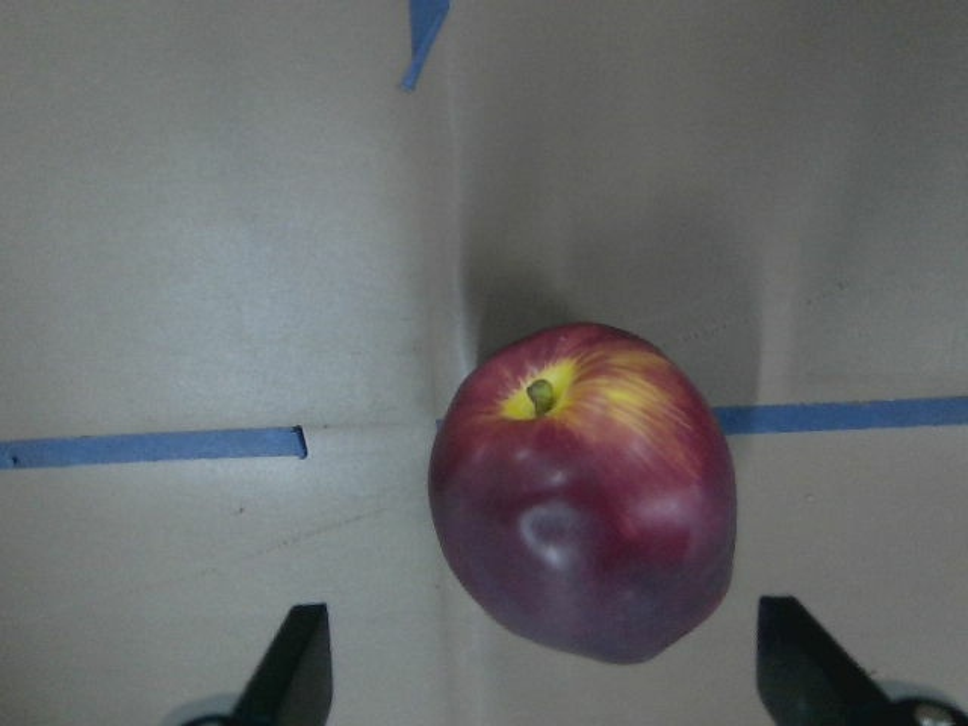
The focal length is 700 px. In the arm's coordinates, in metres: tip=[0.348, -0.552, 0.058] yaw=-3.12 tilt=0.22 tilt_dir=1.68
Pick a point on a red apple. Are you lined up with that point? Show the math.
Red apple: at (583, 487)
Spot straight below the gripper: (538, 616)
Offset right in the image ≈ 0.010 m
Offset up in the image ≈ 0.033 m
Image right, in the arm's axes = (cos(yaw), sin(yaw)) = (cos(-3.12), sin(-3.12)) = (-1.000, -0.022)
Image up, in the arm's axes = (-sin(yaw), cos(yaw)) = (0.022, -1.000)
Move = offset right × image right + offset up × image up = 0.010 × (-1.000, -0.022) + 0.033 × (0.022, -1.000) = (-0.009, -0.033) m
Target = tip + move = (0.348, -0.552) + (-0.009, -0.033) = (0.339, -0.585) m
Distance to move = √((-0.009)² + (-0.033)²) = 0.034 m
Lined up (within 0.02 m)? 0.034 ≥ 0.02, so no
